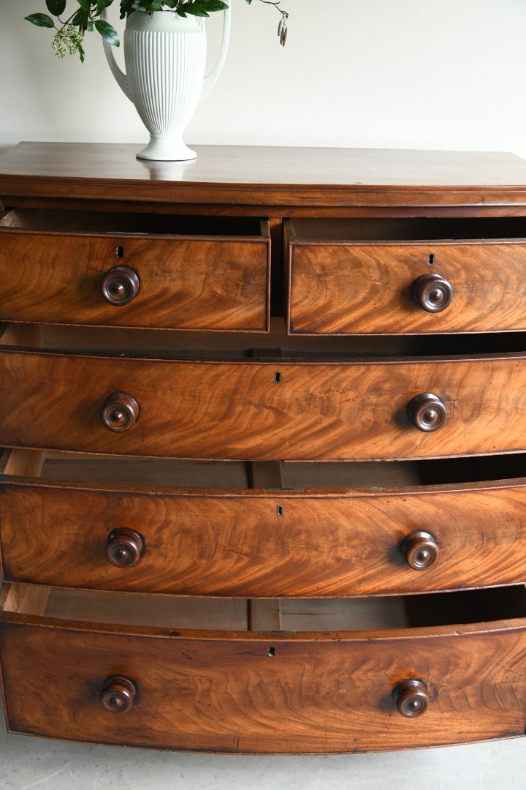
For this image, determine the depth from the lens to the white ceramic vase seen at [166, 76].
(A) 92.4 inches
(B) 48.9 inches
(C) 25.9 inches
(A)
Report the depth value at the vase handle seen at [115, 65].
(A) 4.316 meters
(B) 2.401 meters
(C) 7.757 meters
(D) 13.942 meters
(B)
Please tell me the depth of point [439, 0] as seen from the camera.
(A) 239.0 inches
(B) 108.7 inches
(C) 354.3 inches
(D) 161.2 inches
(B)
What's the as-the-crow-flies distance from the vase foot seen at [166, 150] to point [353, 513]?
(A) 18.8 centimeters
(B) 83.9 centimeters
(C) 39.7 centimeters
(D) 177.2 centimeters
(B)
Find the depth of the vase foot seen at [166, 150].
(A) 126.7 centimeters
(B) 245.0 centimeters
(B)
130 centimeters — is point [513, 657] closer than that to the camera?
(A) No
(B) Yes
(A)
